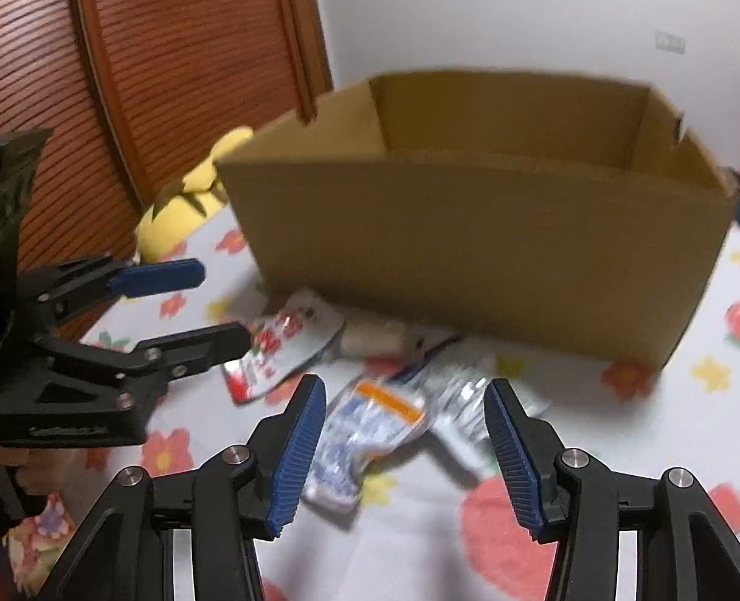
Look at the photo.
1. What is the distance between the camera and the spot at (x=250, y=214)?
about 0.247 meters
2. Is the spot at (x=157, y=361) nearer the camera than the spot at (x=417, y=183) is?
yes
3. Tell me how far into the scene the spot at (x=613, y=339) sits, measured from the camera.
about 0.177 meters
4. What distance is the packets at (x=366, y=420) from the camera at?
about 0.189 meters
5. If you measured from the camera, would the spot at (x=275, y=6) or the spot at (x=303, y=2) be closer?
the spot at (x=275, y=6)
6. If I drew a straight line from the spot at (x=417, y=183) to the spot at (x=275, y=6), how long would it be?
about 1.223 meters
